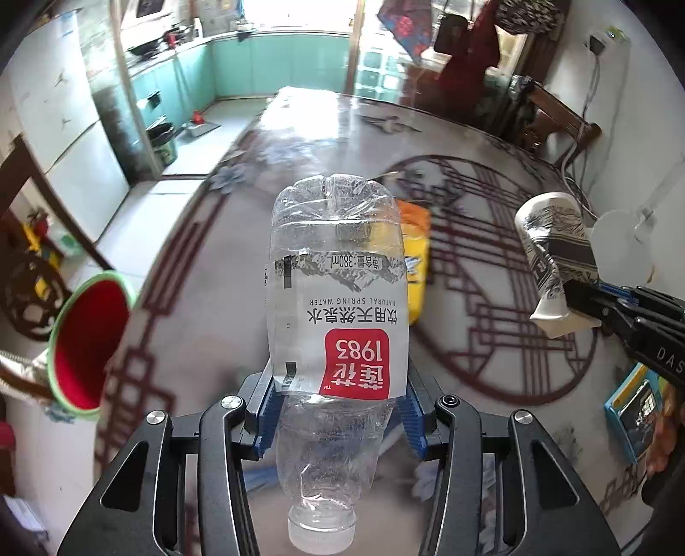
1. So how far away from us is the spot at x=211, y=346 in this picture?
216 mm
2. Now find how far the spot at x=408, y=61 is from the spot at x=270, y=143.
855 mm
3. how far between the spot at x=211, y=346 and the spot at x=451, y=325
235 mm
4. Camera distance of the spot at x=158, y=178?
1402 mm
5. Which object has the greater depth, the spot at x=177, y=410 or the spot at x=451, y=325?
the spot at x=451, y=325
